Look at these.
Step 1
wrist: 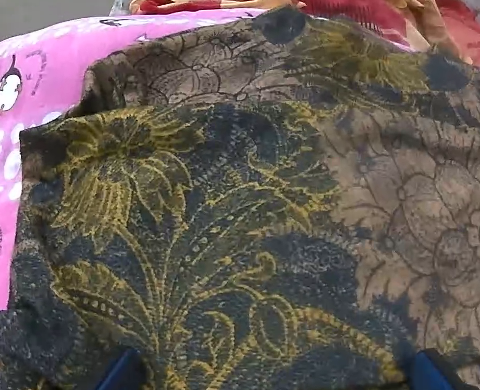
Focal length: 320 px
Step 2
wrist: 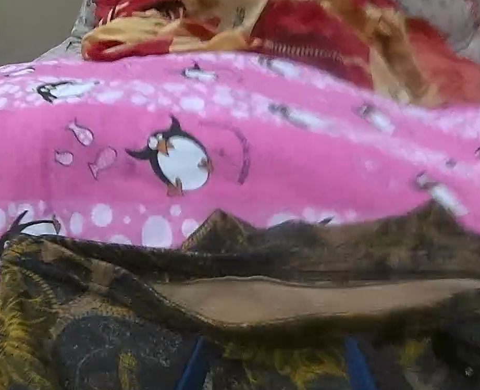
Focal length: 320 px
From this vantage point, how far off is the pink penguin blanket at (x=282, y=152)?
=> 20 centimetres
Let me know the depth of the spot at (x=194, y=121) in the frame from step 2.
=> 21 centimetres
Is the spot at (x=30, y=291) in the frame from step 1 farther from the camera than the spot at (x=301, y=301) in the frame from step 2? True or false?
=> false
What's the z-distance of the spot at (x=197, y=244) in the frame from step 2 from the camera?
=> 17 centimetres
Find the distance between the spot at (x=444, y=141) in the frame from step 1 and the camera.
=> 15 centimetres
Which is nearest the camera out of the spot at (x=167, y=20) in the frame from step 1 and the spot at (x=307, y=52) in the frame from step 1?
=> the spot at (x=307, y=52) in the frame from step 1
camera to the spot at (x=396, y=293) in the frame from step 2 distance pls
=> 15 centimetres
